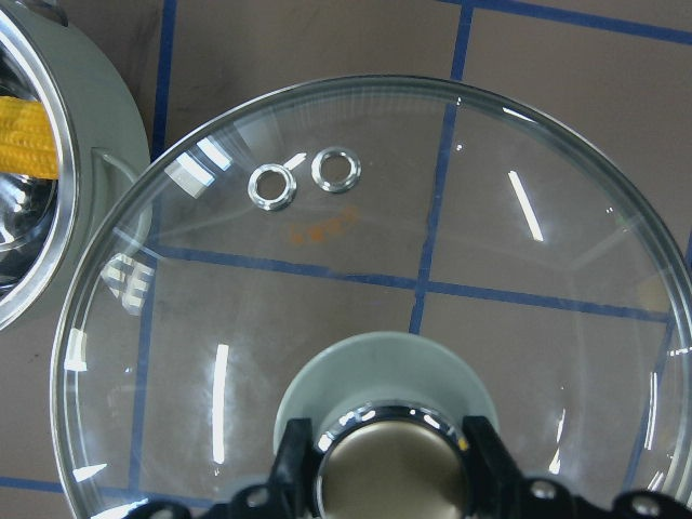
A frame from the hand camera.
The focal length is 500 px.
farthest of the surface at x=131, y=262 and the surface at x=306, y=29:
The surface at x=306, y=29
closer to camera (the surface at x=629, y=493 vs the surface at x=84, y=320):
The surface at x=629, y=493
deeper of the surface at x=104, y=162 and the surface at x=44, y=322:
The surface at x=44, y=322
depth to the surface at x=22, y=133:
31.7 centimeters
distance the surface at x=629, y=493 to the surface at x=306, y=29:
39.0 centimeters
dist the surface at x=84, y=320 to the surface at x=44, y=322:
30.1 centimeters
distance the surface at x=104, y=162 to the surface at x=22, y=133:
6.4 centimeters
